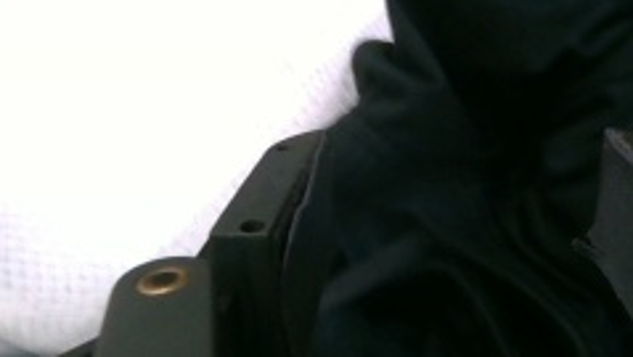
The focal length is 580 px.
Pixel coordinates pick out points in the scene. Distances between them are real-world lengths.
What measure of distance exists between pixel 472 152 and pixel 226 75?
20.3 cm

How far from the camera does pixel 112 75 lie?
14.42 inches

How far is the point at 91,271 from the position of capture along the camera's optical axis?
0.275m

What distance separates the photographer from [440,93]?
181 millimetres

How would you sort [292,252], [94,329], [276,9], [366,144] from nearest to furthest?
[292,252], [366,144], [94,329], [276,9]

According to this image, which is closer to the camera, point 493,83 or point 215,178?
point 493,83

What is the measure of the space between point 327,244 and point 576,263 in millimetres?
107

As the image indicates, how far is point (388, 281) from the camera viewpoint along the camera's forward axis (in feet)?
0.607

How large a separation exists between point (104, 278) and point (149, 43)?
17.2 cm

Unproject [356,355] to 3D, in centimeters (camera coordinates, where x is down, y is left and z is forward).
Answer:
(5.8, -1.4, 19.2)

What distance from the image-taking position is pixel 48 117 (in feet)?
1.144

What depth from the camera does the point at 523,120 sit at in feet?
0.582

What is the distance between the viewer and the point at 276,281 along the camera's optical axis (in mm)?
74

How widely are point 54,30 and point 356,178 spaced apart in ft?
0.972

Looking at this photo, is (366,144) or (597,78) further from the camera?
(366,144)

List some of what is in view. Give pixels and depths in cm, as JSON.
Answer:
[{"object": "cloth", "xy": [483, 218], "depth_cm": 18.4}]

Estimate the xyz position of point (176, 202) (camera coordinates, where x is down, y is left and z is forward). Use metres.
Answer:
(0.011, 0.066, 0.293)

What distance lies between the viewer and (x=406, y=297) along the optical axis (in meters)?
0.188
